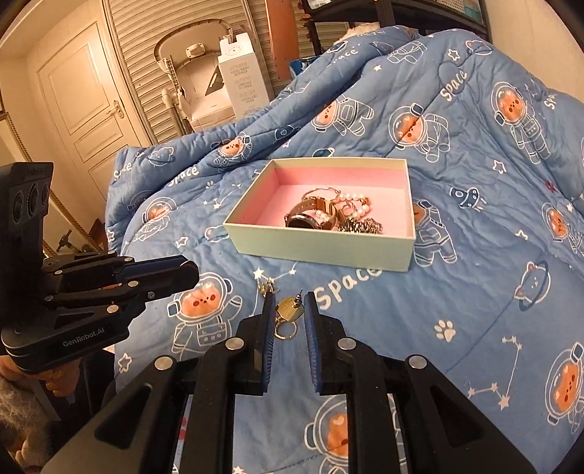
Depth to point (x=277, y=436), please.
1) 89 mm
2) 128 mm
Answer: 2
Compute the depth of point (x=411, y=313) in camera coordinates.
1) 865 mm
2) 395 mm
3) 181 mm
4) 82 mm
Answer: 3
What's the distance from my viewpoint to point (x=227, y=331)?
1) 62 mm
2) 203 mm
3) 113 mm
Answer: 2
